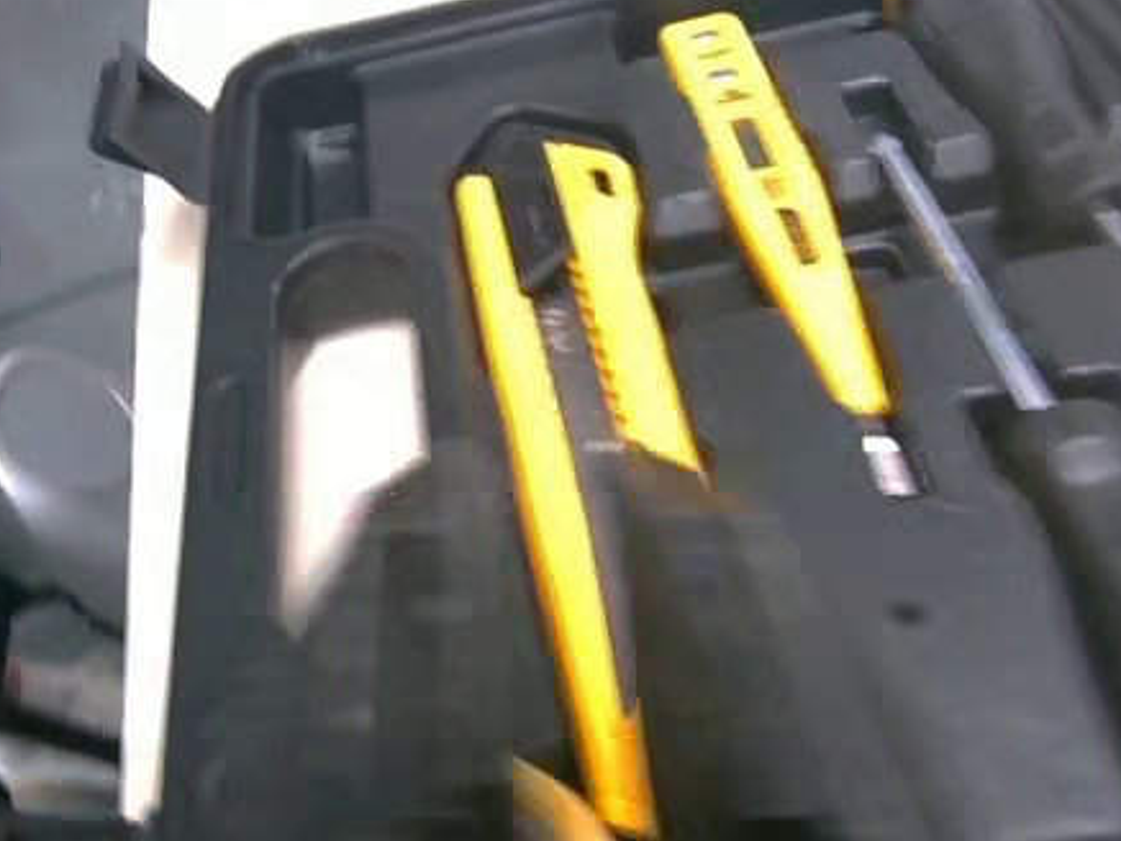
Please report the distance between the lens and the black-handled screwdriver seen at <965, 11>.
20 cm
